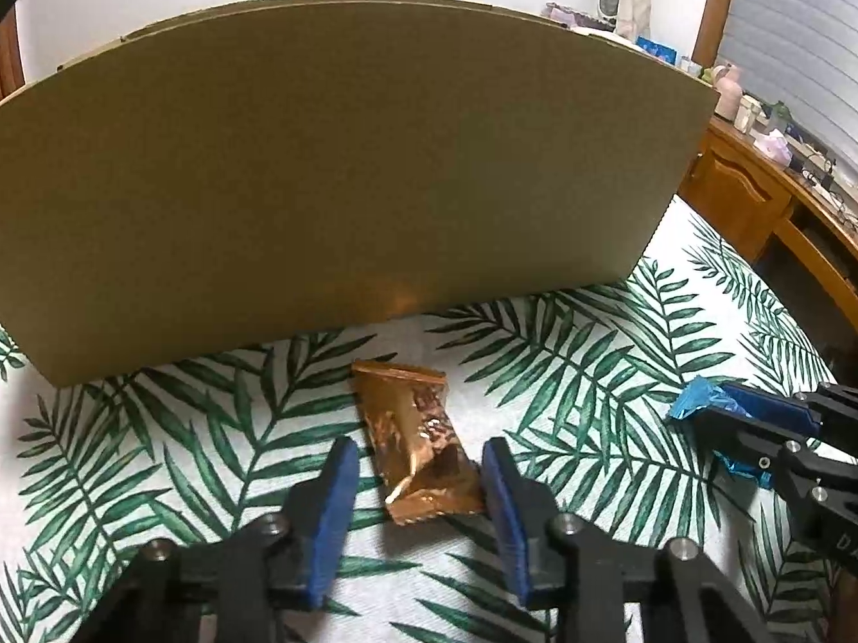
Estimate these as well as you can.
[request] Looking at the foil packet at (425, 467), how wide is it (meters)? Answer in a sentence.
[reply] The true width of the foil packet at (425, 467) is 0.027 m.
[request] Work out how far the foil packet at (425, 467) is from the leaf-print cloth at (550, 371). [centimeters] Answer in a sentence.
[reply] The real-world distance between the foil packet at (425, 467) and the leaf-print cloth at (550, 371) is approximately 7.5 cm.
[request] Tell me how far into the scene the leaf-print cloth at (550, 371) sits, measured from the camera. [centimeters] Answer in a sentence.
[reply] The z-distance from the camera to the leaf-print cloth at (550, 371) is 16.0 cm.
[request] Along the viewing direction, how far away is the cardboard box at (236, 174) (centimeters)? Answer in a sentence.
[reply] From the viewpoint of this photo, the cardboard box at (236, 174) is 9.1 cm away.
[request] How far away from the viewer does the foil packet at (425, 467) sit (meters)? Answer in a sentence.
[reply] From where the picture was taken, the foil packet at (425, 467) is about 0.112 m away.
